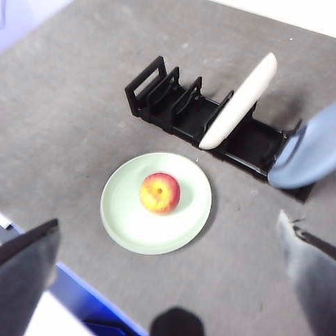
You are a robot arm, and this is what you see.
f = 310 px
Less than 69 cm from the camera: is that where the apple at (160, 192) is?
Yes
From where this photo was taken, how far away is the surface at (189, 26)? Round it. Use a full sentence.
Seen from the camera, the surface at (189, 26) lies at a depth of 84 cm.
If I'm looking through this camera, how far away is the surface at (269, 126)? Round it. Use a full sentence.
In camera coordinates, the surface at (269, 126) has a depth of 62 cm.
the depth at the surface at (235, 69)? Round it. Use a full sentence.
From the look of it, the surface at (235, 69) is 74 cm from the camera.
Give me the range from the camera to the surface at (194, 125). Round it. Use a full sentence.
The camera's distance to the surface at (194, 125) comes out to 66 cm.
